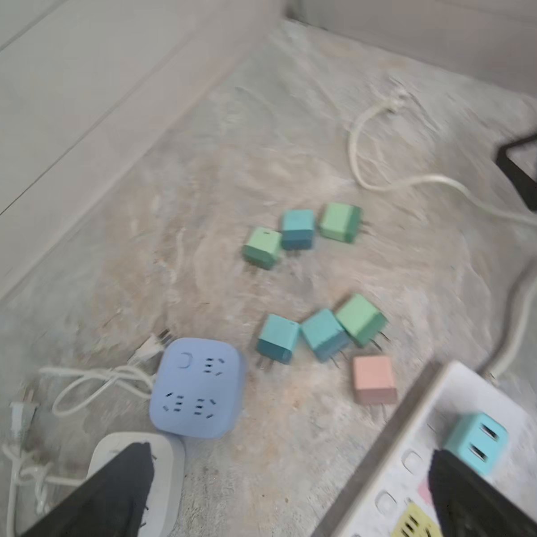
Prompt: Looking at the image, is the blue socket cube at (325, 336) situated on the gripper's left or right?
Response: Right

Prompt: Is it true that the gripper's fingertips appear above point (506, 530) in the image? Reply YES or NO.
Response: YES

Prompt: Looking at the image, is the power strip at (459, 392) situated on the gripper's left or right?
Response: Right

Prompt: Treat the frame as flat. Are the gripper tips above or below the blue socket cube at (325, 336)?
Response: Below

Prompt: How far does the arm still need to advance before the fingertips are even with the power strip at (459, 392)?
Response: 6.1 inches

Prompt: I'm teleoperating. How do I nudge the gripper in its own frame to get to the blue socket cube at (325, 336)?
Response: 1.6 inches to the right / 4.4 inches down / 8.5 inches forward

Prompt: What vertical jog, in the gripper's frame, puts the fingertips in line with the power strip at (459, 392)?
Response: 5.2 inches down

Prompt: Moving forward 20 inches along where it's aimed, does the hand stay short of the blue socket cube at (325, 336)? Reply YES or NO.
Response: NO

